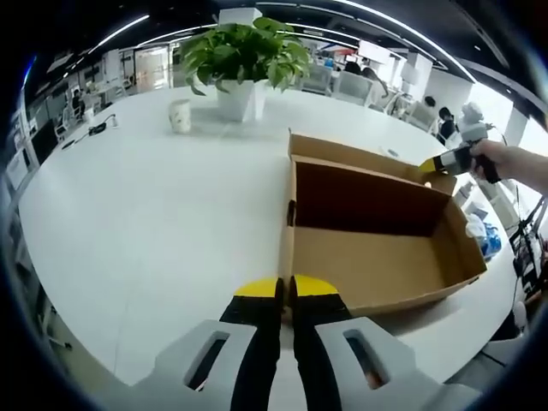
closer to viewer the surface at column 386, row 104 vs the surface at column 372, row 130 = The surface at column 372, row 130.
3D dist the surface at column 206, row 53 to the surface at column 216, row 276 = 45 cm.
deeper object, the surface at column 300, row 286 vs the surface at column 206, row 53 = The surface at column 206, row 53.
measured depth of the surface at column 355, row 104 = 88 cm.
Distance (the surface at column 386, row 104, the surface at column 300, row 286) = 286 cm.
